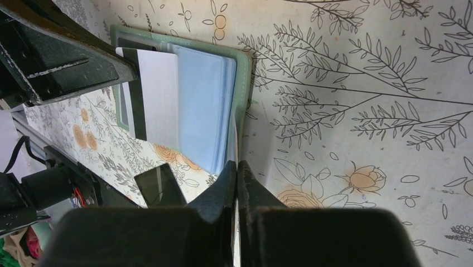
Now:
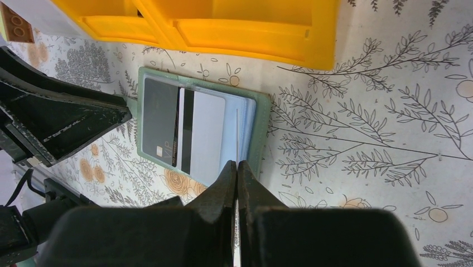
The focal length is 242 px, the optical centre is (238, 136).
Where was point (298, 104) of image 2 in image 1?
[297, 46]
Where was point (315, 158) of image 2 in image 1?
[318, 116]
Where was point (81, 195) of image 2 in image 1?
[78, 163]
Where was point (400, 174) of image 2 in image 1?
[428, 134]
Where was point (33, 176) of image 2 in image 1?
[34, 142]
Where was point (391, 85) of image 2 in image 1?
[427, 8]
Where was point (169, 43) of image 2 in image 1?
out of view
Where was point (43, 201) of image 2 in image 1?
[43, 168]
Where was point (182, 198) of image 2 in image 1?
[171, 166]
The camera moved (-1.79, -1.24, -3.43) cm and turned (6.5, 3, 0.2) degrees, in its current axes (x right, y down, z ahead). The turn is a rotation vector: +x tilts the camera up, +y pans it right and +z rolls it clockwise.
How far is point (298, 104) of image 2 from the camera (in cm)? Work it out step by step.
Match in image 1: (297, 46)
Lens distortion: small
Without the rotation = (297, 46) rotated by (-6.5, -3, -0.2) degrees = (282, 77)
Shift in y = 77 - 104 = -27 px
Pixels from centre = 77 - 136 = -59 px
Depth = (focal length · move down - pixels from centre · move ahead) / shift = (242 · (-1.24) - (-59) · (-3.43)) / (-27) = (-300.08 - 202.37) / (-27) = -502.45 / (-27) = 18.6 cm
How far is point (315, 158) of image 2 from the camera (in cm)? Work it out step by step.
Match in image 1: (318, 116)
Lens distortion: small
Without the rotation = (318, 116) rotated by (-6.5, -3, -0.2) degrees = (304, 143)
Shift in y = 143 - 158 = -15 px
Pixels from centre = 143 - 136 = 7 px
Depth = (focal length · move down - pixels from centre · move ahead) / shift = (242 · (-1.24) - 7 · (-3.43)) / (-15) = (-300.08 - (-24.01)) / (-15) = -276.07 / (-15) = 18.4 cm
